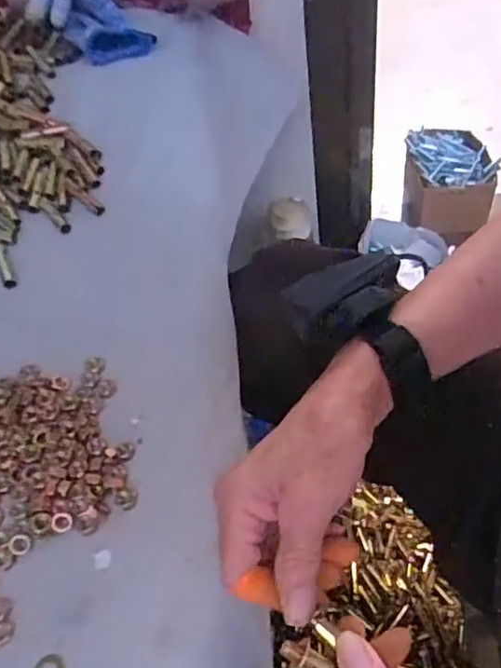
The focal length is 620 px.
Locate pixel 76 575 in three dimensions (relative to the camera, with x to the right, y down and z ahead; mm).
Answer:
(-99, 147, 384)

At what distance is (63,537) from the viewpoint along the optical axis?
0.398 meters

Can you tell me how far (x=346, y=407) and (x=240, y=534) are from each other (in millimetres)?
82

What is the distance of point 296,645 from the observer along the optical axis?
28.6cm

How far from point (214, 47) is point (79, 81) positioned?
196 mm

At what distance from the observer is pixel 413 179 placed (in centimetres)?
112.3

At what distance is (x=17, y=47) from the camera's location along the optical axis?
74.8 centimetres

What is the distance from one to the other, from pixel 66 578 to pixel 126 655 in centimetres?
6.0

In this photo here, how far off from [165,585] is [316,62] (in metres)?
0.791

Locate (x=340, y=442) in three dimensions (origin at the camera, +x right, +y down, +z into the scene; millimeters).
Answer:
(47, 55, 303)

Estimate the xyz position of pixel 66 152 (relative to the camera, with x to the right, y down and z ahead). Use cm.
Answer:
(-15.7, -15.9, 61.9)

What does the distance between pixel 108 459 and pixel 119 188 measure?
280 mm

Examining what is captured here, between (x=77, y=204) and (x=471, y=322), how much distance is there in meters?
0.367

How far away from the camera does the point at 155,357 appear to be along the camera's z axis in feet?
1.590

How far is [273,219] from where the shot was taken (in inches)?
36.33

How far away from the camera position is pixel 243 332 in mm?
575

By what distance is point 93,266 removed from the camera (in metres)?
0.549

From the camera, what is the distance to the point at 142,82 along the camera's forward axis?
692 millimetres
